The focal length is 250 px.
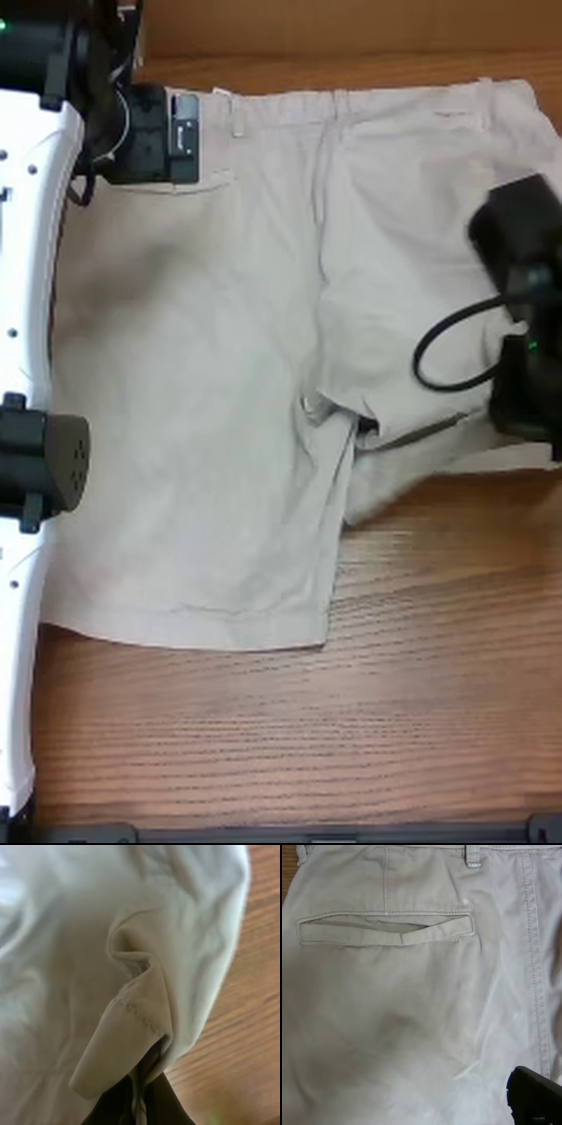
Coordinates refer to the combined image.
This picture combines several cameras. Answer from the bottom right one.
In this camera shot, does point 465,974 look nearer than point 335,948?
No

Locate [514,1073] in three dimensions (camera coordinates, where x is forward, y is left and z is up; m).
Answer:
(0.098, -0.034, -0.033)

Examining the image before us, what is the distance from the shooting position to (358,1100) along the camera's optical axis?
0.769 ft

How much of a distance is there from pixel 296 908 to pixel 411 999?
12.8cm

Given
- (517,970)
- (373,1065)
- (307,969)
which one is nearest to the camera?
(307,969)

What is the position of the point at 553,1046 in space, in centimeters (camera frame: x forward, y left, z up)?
(27.4, -13.3, -6.3)

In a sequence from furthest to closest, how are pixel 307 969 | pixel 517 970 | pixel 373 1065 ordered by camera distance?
pixel 517 970 → pixel 373 1065 → pixel 307 969

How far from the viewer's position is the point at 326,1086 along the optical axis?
226mm

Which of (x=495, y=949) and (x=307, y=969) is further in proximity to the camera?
(x=495, y=949)

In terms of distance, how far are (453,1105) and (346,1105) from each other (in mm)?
106

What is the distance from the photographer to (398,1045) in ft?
0.778

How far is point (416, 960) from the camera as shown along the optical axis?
23.2 centimetres

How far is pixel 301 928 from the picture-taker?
20.6 centimetres

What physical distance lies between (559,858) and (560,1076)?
0.707 feet

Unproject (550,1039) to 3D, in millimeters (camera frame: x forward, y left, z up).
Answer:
(272, -129, -56)

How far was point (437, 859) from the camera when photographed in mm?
226

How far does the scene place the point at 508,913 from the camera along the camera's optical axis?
0.247 metres

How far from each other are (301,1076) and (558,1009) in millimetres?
258

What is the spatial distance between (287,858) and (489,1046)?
25.1 centimetres

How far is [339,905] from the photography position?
21.1 cm

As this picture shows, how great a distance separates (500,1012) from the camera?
0.257 meters

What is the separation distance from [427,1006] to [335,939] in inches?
4.06
